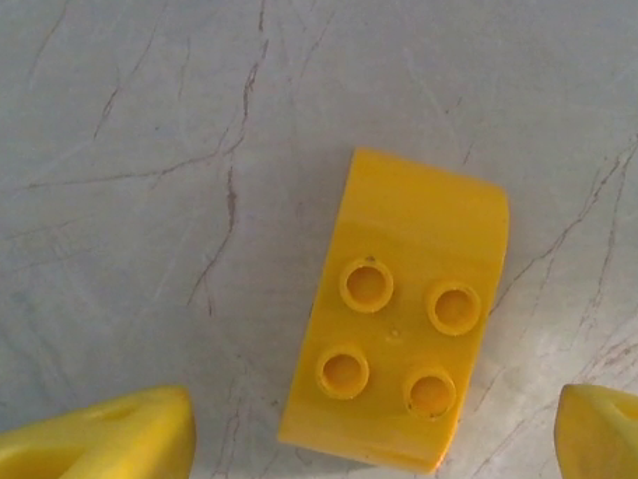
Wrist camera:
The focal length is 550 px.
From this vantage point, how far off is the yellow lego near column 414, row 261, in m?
It's 0.098 m away.
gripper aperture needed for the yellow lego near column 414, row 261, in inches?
Somewhere near 1.2 in.
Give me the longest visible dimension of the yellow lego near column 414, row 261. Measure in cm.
Estimated 5.9 cm.
